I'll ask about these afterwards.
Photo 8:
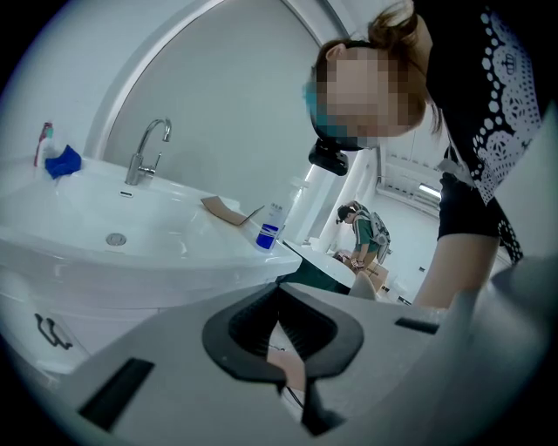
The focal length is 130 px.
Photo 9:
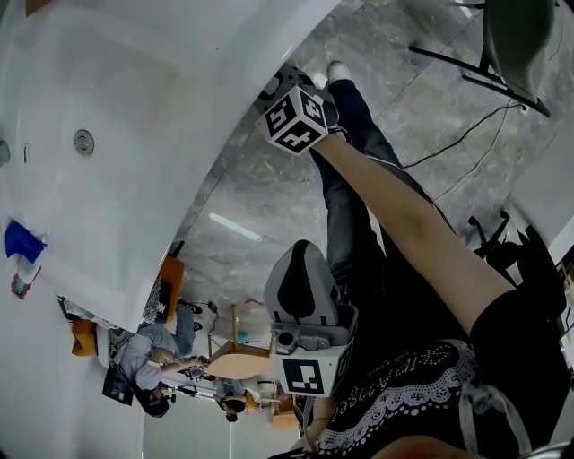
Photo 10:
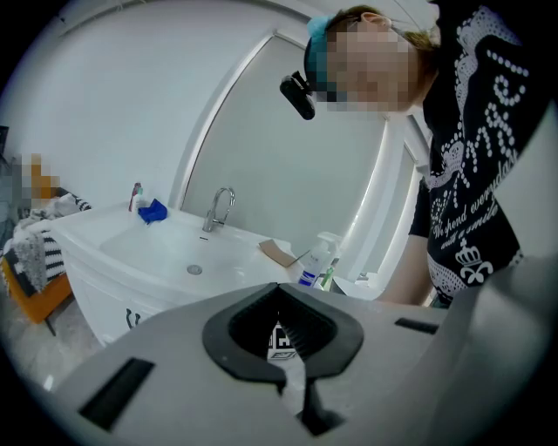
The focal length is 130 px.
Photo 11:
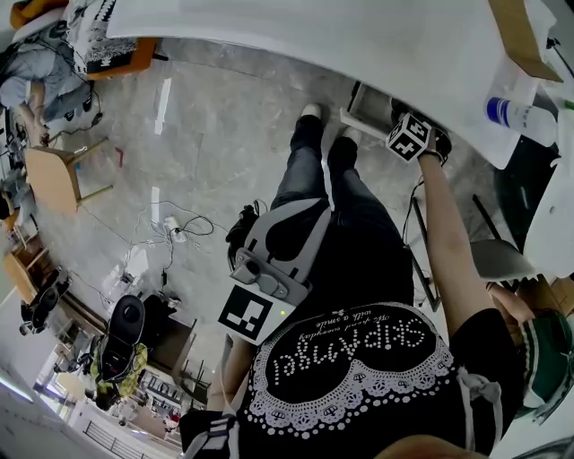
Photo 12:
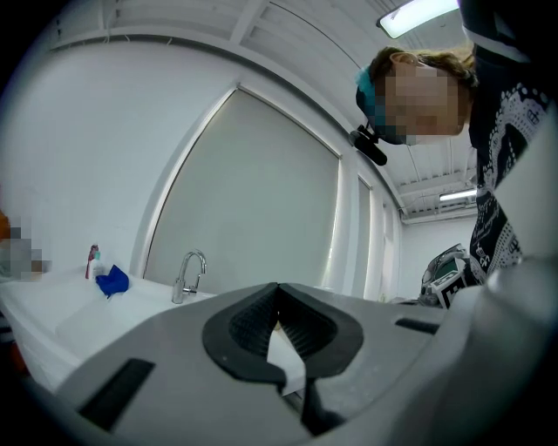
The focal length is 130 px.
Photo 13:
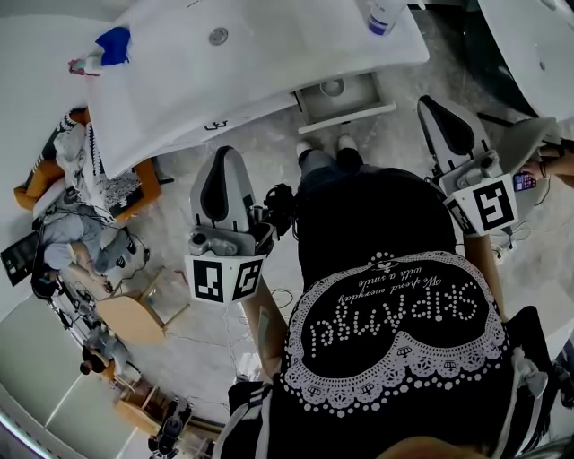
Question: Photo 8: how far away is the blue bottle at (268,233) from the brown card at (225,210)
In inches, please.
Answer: 11.6

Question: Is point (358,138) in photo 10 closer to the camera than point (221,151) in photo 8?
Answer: nope

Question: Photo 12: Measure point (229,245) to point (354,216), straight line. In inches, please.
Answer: 54.3

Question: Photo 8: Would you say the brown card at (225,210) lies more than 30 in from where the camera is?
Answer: nope

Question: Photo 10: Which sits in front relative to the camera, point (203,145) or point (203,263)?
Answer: point (203,263)

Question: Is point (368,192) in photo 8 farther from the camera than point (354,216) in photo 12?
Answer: yep

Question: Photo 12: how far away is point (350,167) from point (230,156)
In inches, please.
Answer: 59.7

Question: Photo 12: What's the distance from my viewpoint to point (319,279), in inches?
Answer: 49.4

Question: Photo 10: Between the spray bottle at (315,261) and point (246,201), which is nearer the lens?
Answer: spray bottle at (315,261)

